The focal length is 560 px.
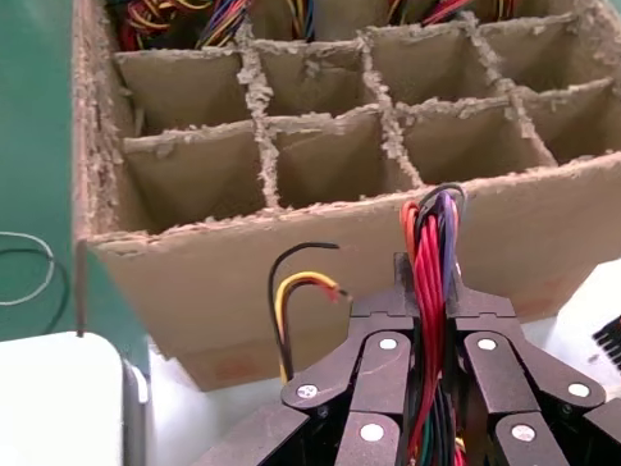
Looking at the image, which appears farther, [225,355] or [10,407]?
[10,407]

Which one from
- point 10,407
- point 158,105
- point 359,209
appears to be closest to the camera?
point 359,209

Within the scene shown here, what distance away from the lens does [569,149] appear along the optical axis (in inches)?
17.51

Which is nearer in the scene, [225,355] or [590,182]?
[590,182]

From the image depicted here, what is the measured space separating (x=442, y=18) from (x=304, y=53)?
0.427ft

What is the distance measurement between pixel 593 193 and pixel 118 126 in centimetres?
32.4

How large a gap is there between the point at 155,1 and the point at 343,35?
0.16 meters

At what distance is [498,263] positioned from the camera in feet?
1.36

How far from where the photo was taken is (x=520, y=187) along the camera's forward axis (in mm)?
333

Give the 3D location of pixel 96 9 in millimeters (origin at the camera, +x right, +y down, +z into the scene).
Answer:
(-155, -164, 447)

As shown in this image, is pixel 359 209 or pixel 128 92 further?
pixel 128 92

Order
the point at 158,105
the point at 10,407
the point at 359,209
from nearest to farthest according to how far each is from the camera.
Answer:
the point at 359,209
the point at 158,105
the point at 10,407

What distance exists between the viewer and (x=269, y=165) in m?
0.37

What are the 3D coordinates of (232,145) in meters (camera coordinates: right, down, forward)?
(-0.051, -0.059, 0.396)

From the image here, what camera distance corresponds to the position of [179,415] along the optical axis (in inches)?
21.15

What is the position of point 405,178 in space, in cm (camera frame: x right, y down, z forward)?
(6.4, -3.6, 36.9)

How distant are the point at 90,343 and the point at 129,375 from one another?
0.09m

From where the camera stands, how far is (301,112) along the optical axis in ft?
1.56

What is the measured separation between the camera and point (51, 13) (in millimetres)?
2034

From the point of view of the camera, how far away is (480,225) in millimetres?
363

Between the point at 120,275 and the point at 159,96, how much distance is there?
17.3 centimetres

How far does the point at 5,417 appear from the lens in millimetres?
936

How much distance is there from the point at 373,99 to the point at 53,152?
150.3cm
